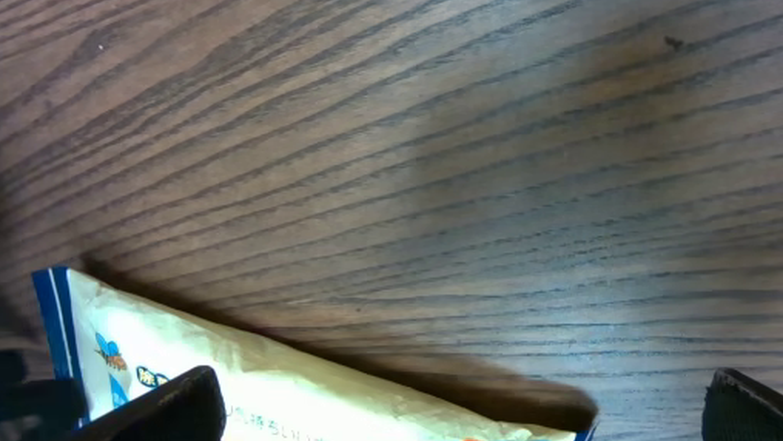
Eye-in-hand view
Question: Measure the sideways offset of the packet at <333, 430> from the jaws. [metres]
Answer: The left/right displacement of the packet at <333, 430> relative to the tool tip is 0.048 m to the left.

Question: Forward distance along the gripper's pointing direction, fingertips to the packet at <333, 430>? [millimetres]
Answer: Counting only the direction the gripper points, the packet at <333, 430> is ahead of the jaw tips by 64 mm.

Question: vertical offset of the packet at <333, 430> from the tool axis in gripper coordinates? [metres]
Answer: For the arm to point straight at the packet at <333, 430>, its up/down shift in the gripper's own frame is 0.081 m down.

